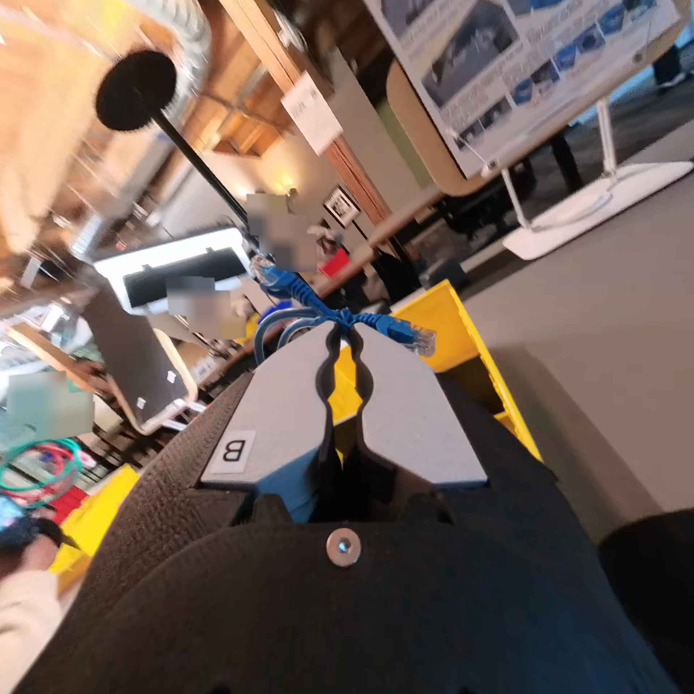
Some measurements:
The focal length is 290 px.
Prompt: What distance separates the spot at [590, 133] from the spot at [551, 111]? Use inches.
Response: Around 159.3 in.

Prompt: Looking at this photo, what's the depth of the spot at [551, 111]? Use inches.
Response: Around 16.5 in.

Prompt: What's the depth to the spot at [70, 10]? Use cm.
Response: Around 222.9 cm.

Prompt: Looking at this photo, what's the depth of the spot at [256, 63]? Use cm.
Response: Around 381.6 cm.

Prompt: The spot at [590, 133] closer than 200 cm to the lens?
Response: No.

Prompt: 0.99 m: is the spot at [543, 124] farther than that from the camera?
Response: No.

